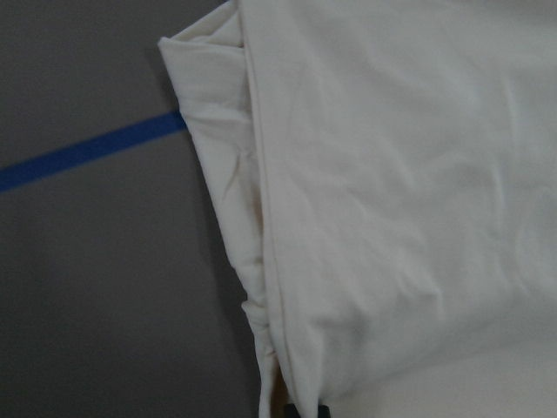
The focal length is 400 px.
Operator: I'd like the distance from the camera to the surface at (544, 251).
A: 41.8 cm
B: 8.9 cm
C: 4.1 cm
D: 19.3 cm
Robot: D
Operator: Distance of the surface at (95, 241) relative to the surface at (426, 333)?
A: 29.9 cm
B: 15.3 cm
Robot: B
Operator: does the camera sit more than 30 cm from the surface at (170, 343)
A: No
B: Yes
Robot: A
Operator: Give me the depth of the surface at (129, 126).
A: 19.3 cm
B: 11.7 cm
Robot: A
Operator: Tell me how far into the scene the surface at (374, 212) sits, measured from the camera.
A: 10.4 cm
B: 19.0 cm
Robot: B
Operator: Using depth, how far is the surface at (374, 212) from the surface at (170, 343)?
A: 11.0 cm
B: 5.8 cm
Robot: A
